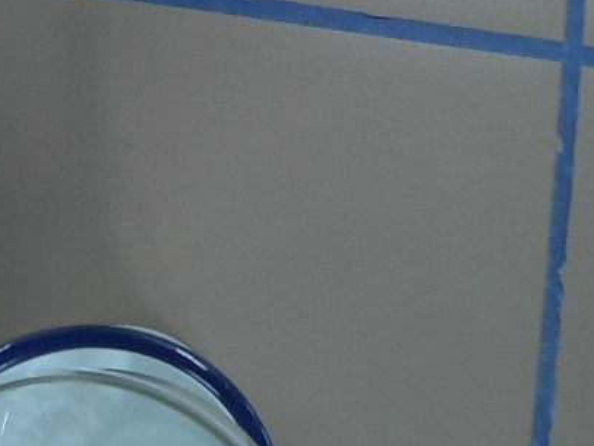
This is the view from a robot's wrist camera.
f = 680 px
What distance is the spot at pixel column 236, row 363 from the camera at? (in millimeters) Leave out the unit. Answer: 294
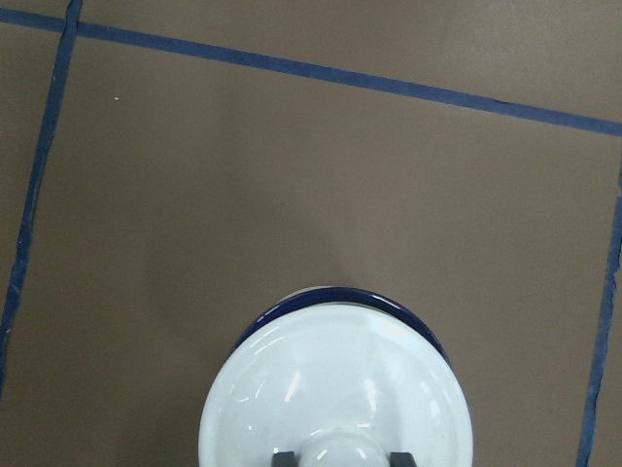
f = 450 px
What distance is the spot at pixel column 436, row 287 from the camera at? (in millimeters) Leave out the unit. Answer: 313
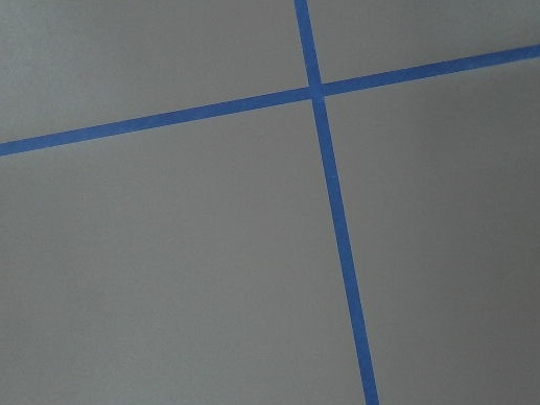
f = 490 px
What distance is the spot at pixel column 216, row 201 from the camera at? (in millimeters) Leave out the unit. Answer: 380
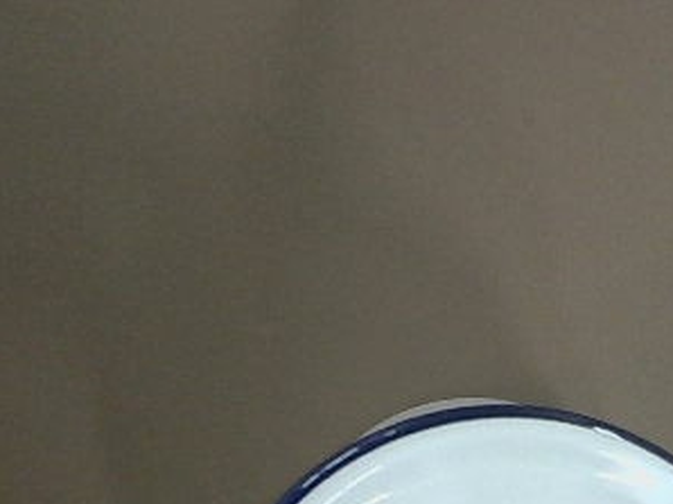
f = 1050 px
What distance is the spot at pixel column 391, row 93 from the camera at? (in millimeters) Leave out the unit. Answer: 291
